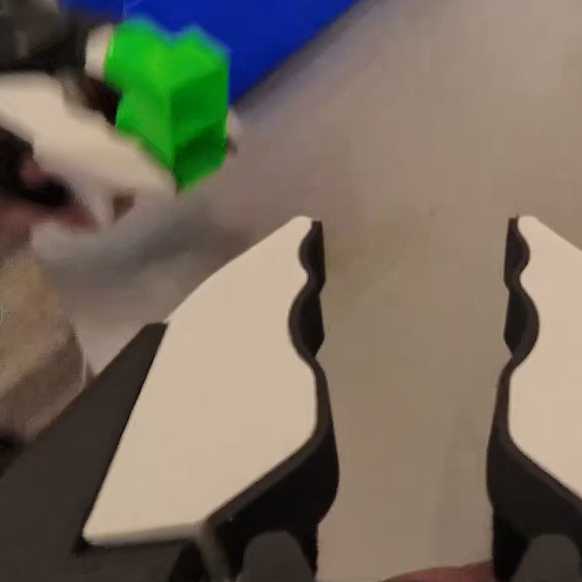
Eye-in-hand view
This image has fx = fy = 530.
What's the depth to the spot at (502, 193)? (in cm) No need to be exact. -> 26 cm
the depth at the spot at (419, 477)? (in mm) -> 208 mm
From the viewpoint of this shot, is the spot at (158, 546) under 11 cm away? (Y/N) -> Y
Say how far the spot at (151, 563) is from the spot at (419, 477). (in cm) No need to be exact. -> 16 cm
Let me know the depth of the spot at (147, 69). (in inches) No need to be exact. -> 8 in
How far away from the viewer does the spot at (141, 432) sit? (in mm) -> 80 mm
